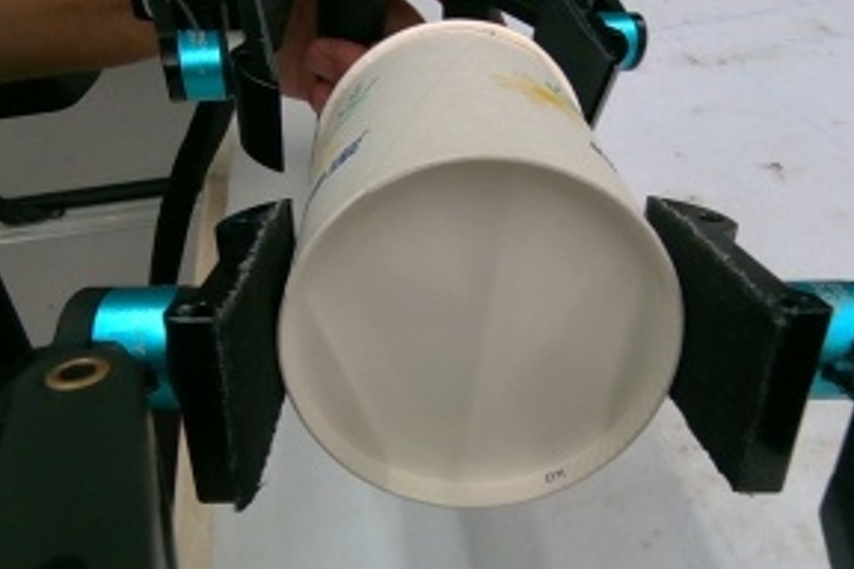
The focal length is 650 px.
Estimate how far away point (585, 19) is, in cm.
15.5
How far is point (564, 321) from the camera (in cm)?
8.1
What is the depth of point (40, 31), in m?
0.291
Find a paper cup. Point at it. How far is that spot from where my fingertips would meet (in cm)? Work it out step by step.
Where the fingertips would meet: pixel (469, 321), depth: about 11.2 cm
Paper cup: pixel (481, 321), depth: about 8.1 cm
Ahead = object depth - fingertip depth = 8.1 - 11.2 = -3.1 cm
Right of the fingertips: about -0.1 cm
Down from the fingertips: about -0.2 cm
Total distance = sqrt(ahead^2 + right^2 + down^2) = sqrt((-3.1)^2 + (-0.1)^2 + (-0.2)^2) = 3.1 cm
